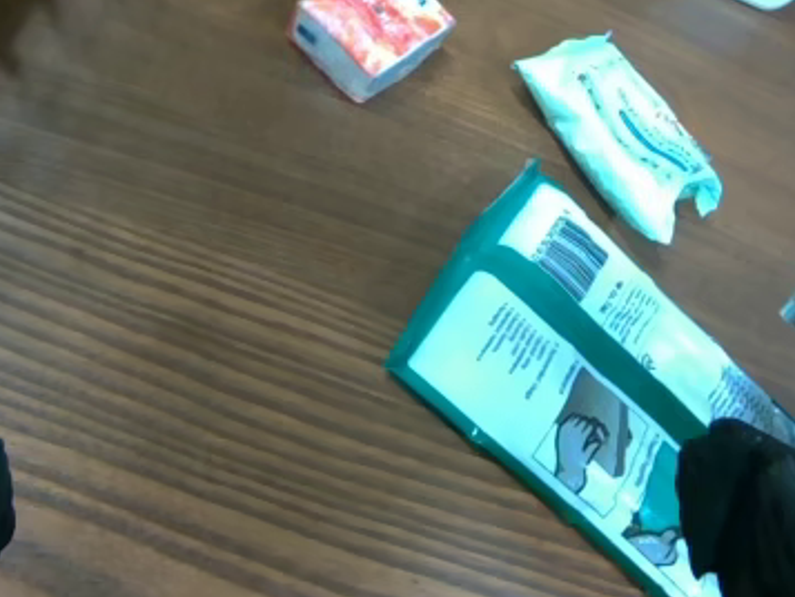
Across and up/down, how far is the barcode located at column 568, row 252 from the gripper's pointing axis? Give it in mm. 94 millimeters right; 89 millimeters down
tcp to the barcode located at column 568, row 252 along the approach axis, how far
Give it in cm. 20.5 centimeters
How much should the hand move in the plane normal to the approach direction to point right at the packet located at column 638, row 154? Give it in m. 0.151 meters right; 0.076 meters down
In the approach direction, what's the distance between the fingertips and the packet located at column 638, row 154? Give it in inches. 11.3 inches
